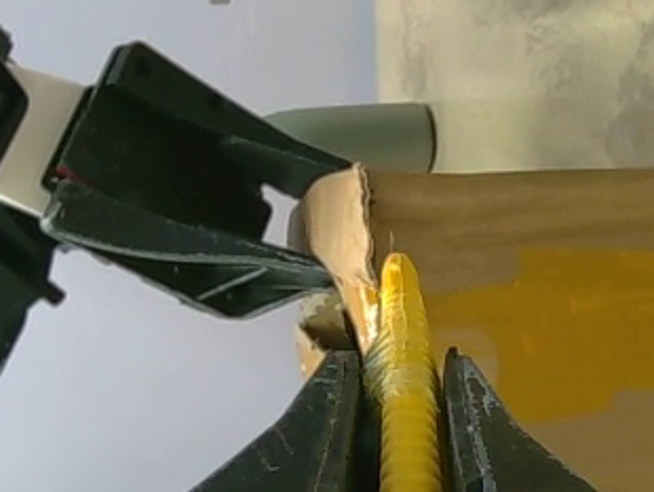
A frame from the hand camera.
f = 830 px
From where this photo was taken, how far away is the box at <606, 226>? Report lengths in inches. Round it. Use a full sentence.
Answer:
The box at <606, 226> sits 9 in from the camera.
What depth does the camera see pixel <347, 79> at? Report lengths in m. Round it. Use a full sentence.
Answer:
The range from the camera to pixel <347, 79> is 0.85 m.
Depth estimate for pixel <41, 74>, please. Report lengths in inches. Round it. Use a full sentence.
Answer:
Along the camera's viewing axis, pixel <41, 74> is 14 in out.
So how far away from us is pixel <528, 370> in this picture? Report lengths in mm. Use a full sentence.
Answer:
Seen from the camera, pixel <528, 370> lies at a depth of 230 mm.
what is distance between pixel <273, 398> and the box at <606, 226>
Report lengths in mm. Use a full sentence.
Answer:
A string stretched from pixel <273, 398> to the box at <606, 226> would measure 711 mm.
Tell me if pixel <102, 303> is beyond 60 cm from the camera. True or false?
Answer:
True.
